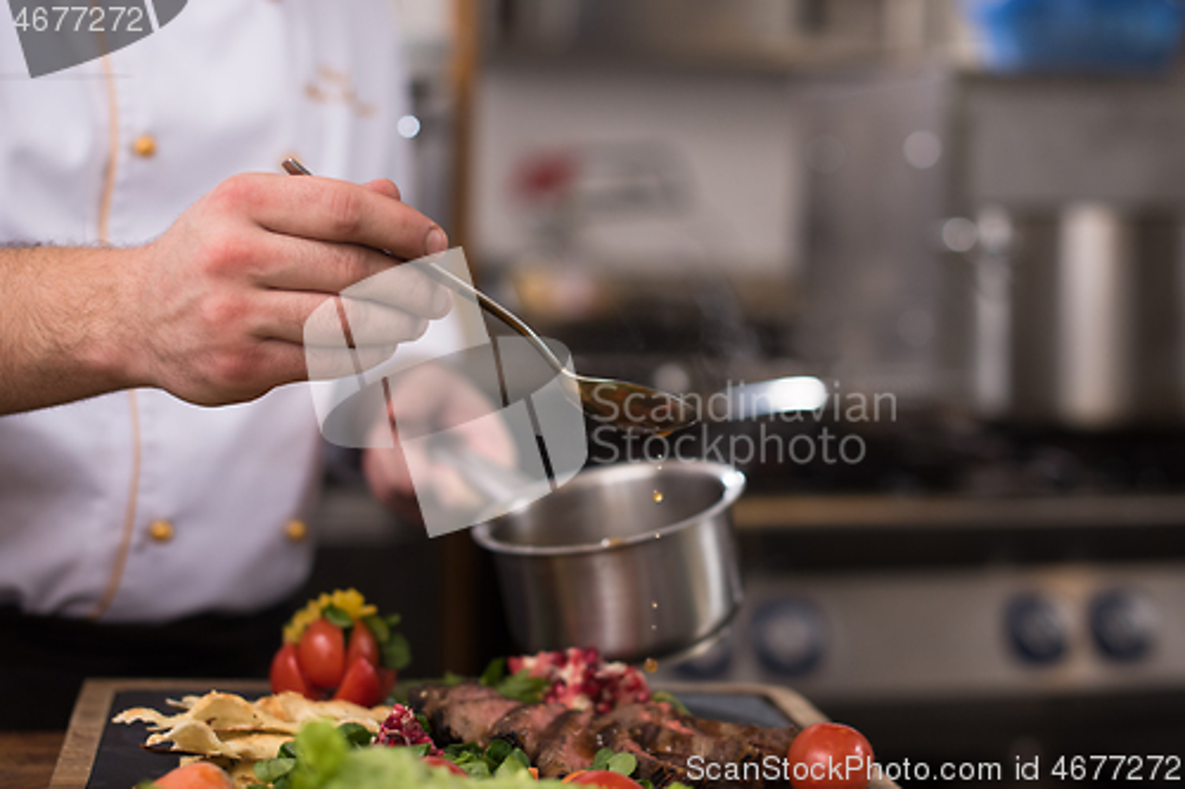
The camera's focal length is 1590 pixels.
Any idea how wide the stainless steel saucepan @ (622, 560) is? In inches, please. About 5.1 in.
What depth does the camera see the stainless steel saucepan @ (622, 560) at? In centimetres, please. Depth: 85.1 cm.
